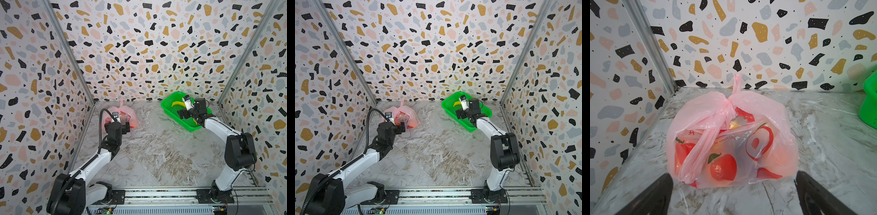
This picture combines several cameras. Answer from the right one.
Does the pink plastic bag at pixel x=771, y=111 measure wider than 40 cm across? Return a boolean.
False
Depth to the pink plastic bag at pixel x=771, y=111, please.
22.1 cm
